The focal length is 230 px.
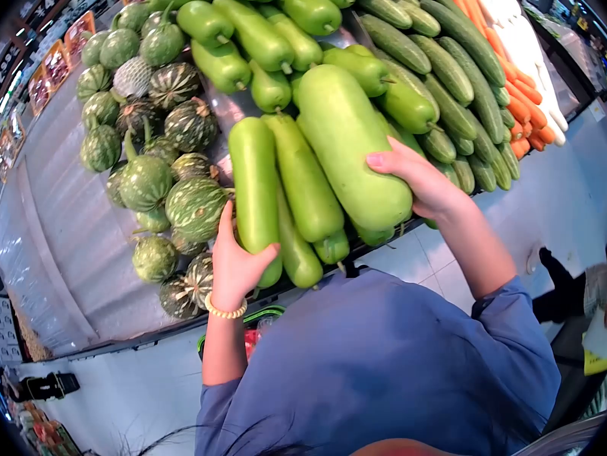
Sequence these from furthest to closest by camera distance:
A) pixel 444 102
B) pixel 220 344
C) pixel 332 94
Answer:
pixel 444 102 → pixel 220 344 → pixel 332 94

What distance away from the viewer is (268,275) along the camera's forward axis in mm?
330

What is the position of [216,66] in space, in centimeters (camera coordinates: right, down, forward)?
(-14.6, -26.7, 29.8)

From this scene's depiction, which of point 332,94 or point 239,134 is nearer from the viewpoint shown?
point 332,94

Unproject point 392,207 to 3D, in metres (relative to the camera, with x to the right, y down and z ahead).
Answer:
(0.086, -0.019, 0.213)

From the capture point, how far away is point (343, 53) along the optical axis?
0.297 meters

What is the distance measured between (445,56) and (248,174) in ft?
1.432

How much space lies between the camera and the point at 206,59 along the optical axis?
299 millimetres

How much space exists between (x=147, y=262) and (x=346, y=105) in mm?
405

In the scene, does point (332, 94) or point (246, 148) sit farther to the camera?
point (246, 148)

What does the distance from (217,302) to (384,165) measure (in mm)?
260

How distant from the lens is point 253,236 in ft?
1.077

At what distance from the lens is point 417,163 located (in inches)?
7.58

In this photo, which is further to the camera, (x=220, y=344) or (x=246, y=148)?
(x=246, y=148)

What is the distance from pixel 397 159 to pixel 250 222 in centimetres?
21.8

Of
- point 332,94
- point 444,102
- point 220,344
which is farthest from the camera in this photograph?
point 444,102

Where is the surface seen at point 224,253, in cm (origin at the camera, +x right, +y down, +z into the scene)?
(-10.6, 3.4, 29.9)

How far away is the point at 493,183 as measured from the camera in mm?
394

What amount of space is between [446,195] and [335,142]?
125mm

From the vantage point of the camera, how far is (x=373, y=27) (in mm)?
330

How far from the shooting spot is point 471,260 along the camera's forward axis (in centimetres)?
24.7

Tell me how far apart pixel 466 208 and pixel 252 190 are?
0.285m

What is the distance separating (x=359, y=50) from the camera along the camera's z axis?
36.1 cm
